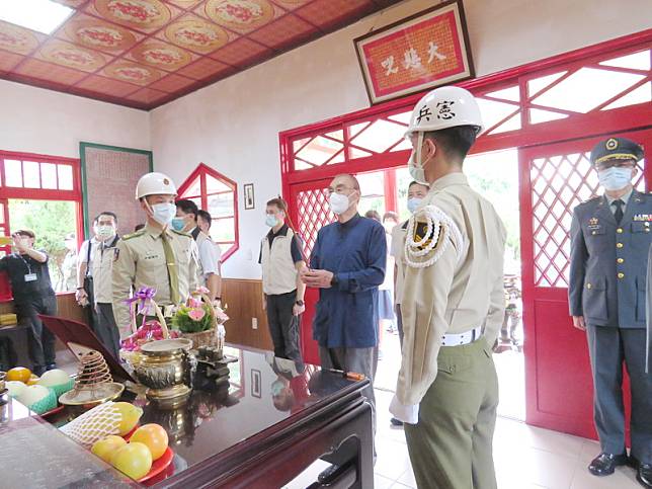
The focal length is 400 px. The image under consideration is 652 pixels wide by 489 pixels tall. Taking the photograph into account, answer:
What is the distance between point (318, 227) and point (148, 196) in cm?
208

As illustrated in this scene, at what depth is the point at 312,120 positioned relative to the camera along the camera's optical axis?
3.84 metres

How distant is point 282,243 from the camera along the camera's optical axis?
347 centimetres

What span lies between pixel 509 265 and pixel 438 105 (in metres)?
5.05

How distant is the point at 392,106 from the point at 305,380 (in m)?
2.66

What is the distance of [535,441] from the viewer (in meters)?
2.42

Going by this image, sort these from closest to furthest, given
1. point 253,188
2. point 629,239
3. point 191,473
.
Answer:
point 191,473
point 629,239
point 253,188

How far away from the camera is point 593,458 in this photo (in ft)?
7.24

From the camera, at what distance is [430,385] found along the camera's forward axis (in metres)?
1.08

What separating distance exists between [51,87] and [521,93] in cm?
503

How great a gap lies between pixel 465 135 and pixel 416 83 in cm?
209

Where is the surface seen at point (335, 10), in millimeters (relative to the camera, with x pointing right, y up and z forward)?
(80, 1944, 3301)

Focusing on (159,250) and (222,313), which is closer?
(222,313)

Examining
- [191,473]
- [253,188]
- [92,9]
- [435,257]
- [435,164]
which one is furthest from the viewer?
[253,188]

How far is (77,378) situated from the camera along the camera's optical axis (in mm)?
1043

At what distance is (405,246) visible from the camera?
43.0 inches

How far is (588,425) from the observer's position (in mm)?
2416

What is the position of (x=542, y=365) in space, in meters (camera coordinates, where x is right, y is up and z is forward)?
(1.40, -0.79, 2.58)

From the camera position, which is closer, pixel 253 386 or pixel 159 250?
pixel 253 386

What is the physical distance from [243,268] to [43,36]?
285 centimetres

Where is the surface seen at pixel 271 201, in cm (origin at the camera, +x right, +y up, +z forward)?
(-48, 38, 354)

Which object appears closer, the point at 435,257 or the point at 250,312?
the point at 435,257

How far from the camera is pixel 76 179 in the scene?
16.1 ft
